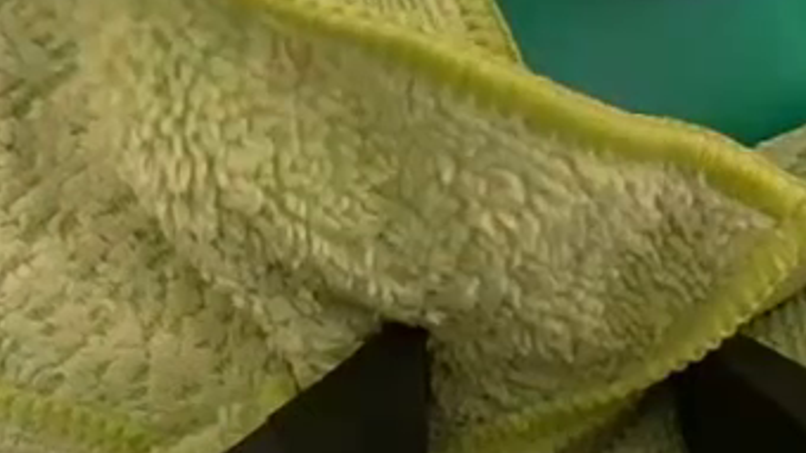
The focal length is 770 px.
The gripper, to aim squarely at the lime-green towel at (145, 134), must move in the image up.
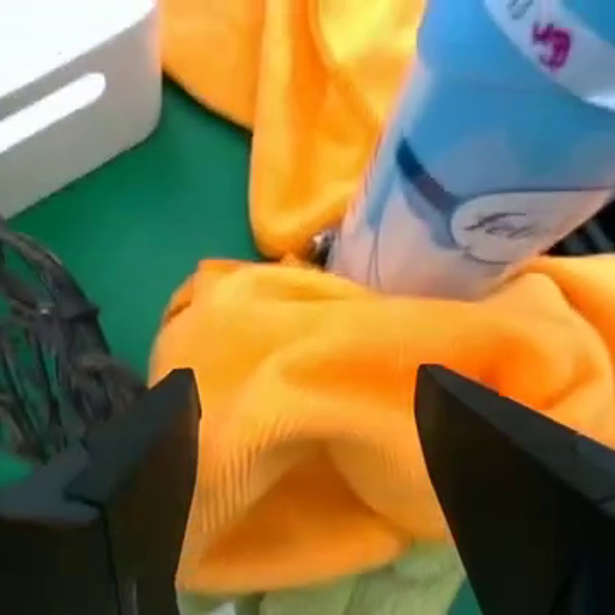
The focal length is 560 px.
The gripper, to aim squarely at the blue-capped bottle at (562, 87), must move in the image up.
